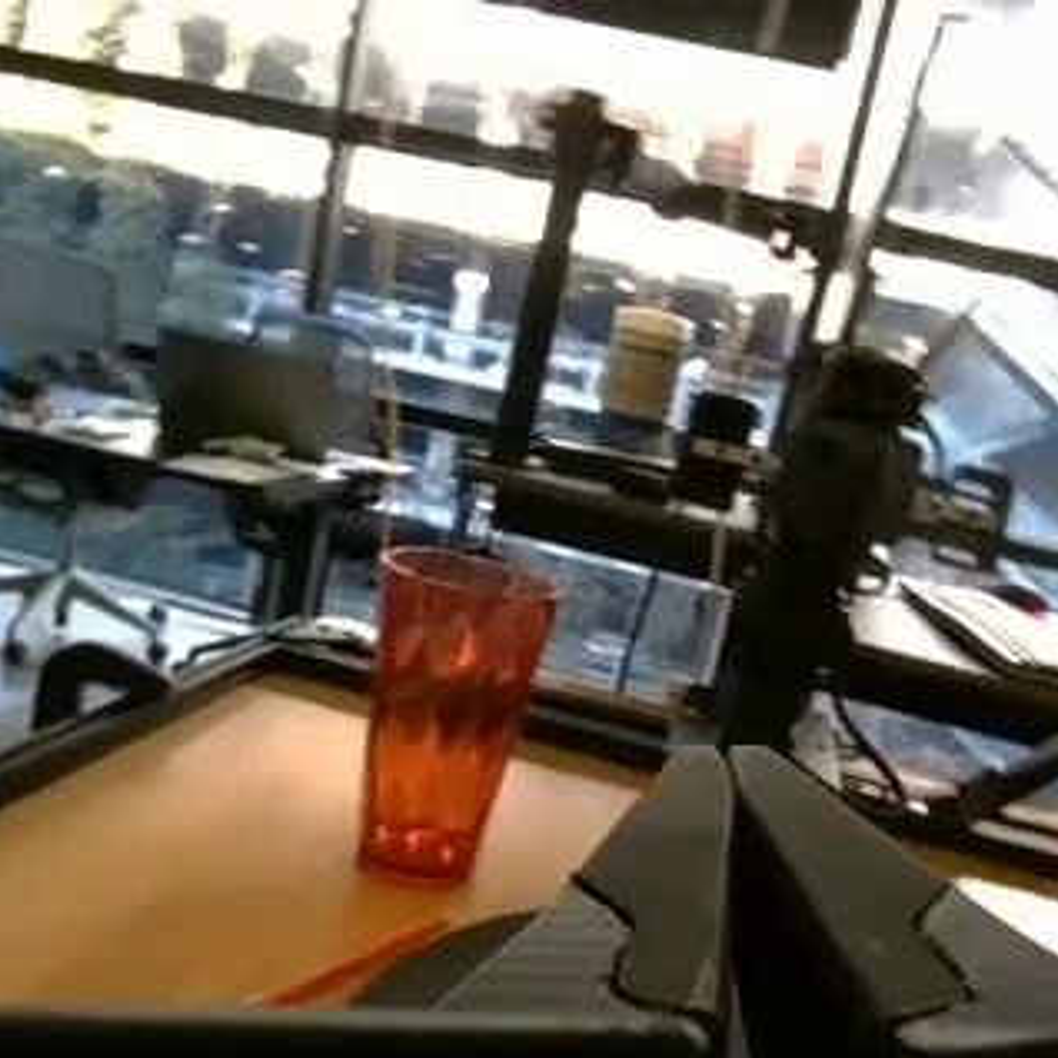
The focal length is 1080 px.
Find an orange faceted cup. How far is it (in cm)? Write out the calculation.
Location: (444, 713)
Endpoints: (443, 882), (472, 547)
Size in pixels = √((472 − 443)² + (882 − 547)²) = 336 px
Real size ≈ 17.3 cm
Depth = focal length × real size / size in pixels = 1080 × 17.3 / 336 = 55.6 cm
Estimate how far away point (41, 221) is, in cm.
347.9
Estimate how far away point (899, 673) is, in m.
0.990
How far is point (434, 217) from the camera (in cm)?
324.3
